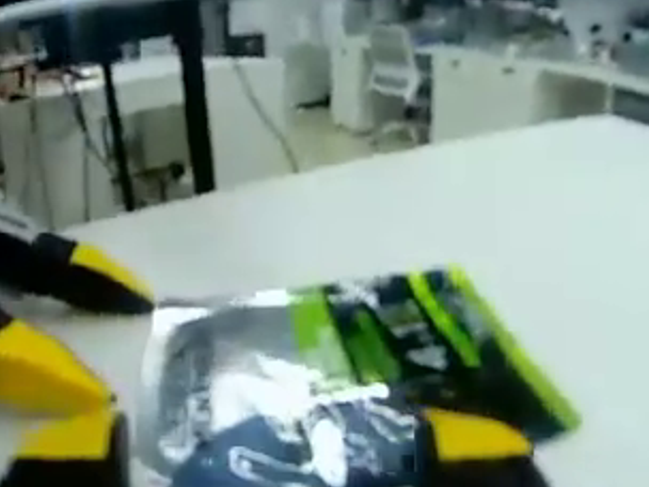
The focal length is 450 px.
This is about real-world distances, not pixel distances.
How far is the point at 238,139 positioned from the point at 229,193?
1.584 meters

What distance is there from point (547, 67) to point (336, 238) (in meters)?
2.365

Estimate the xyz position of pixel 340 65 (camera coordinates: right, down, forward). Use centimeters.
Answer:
(15.2, -143.5, 341.5)

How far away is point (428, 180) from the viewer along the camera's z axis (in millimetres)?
377

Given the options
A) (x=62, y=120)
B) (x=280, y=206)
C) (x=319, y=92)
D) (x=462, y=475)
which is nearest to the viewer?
(x=462, y=475)

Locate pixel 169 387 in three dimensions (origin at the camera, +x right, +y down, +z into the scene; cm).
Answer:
(-5.8, 5.6, 15.9)

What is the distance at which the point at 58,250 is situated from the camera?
0.188 metres

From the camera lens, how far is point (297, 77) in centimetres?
415.7

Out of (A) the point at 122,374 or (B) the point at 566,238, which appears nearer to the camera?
(A) the point at 122,374

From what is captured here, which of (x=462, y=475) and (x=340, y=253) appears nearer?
(x=462, y=475)

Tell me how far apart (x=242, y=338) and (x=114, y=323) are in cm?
6.7

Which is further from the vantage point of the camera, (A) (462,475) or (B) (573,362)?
(B) (573,362)

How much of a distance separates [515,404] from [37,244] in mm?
220

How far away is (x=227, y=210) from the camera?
32.3 cm

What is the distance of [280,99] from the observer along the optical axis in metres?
1.890

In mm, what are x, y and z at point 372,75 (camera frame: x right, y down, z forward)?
(388, -1276, 3249)

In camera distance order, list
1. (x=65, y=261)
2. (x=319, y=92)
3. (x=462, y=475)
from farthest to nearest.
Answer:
1. (x=319, y=92)
2. (x=65, y=261)
3. (x=462, y=475)

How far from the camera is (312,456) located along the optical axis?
13.3 centimetres

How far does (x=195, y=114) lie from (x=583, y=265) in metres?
0.529

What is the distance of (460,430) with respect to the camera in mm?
99

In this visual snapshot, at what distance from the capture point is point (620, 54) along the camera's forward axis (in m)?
3.495

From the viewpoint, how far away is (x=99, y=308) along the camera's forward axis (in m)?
0.200

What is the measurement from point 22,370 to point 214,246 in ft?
0.514
